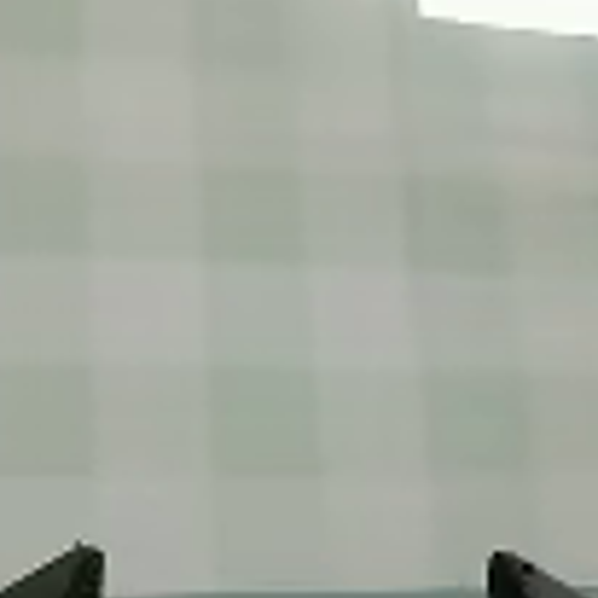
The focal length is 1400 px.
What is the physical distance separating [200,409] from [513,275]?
0.431ft

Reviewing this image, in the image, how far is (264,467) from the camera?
1.522ft

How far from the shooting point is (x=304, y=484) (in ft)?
1.52

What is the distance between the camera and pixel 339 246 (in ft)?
1.65

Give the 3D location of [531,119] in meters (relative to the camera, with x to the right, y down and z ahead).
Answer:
(0.090, -0.070, 0.547)

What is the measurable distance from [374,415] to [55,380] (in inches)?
4.30

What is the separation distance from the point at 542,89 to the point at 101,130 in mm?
176

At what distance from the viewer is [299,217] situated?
1.657 ft

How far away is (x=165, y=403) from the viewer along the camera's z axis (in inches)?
18.29

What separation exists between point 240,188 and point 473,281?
0.09 m

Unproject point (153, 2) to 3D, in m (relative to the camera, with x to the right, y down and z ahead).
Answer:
(-0.054, -0.110, 0.526)

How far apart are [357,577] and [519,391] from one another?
94mm

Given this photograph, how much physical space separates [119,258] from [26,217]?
0.03 m

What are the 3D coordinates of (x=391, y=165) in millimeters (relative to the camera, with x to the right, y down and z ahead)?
(35, -50, 523)

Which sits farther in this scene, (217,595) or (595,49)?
(595,49)

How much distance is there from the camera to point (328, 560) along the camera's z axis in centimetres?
45.6

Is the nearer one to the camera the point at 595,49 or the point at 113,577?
the point at 113,577

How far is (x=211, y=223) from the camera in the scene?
1.625ft

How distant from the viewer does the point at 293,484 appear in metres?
0.46

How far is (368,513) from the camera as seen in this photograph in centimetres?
46.6
